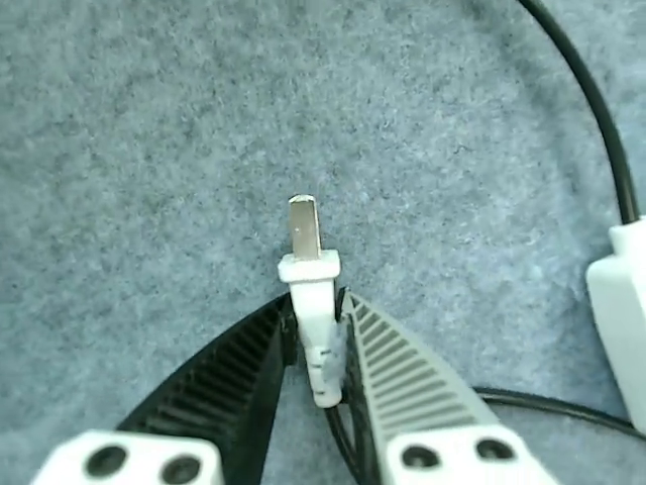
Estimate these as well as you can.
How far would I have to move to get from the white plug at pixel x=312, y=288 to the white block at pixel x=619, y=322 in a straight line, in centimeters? Roughly 7.9 cm in a straight line.
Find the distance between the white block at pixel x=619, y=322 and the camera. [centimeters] I'd estimate 11.7 cm.
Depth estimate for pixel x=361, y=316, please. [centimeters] Close to 11.2 cm.
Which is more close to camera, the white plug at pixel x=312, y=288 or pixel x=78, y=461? Pixel x=78, y=461 is closer to the camera.
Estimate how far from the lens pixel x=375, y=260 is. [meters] Looks like 0.123 m.
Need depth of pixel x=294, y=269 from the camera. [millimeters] The depth is 111 mm.
